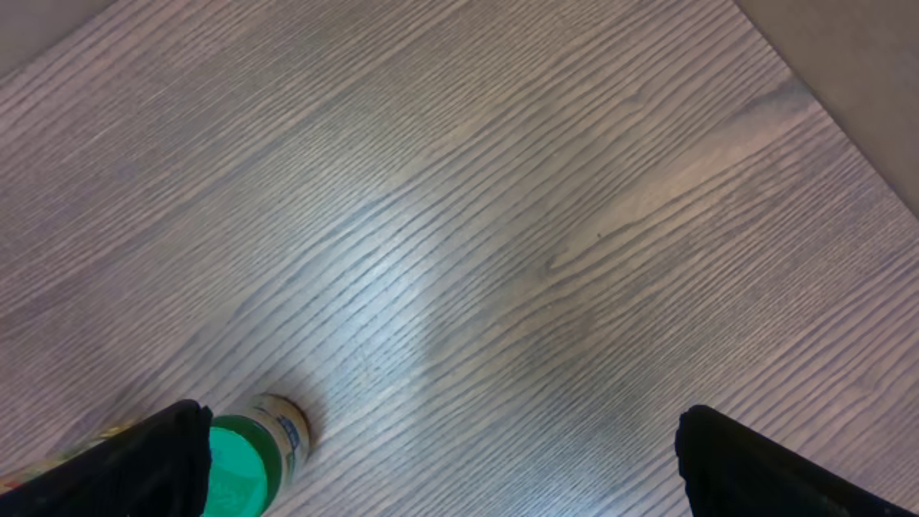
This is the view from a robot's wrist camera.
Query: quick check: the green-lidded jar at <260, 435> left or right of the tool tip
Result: Left.
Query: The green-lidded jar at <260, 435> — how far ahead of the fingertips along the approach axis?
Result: 133 millimetres.
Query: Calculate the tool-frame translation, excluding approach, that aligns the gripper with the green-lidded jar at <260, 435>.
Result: Left by 116 millimetres, then down by 139 millimetres.
